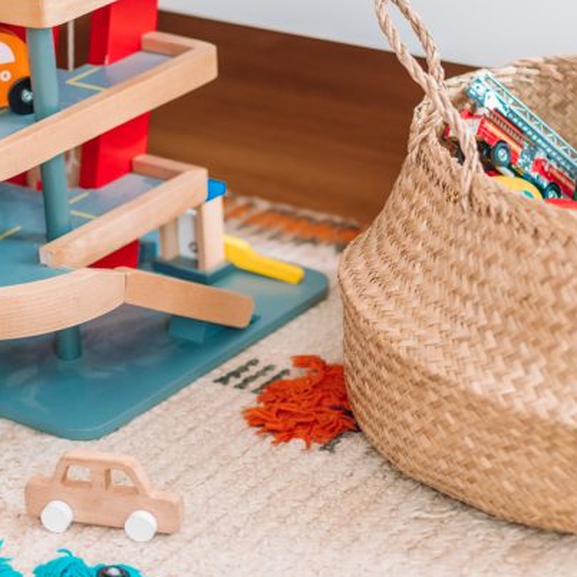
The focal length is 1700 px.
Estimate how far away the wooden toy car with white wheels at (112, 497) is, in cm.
115.0
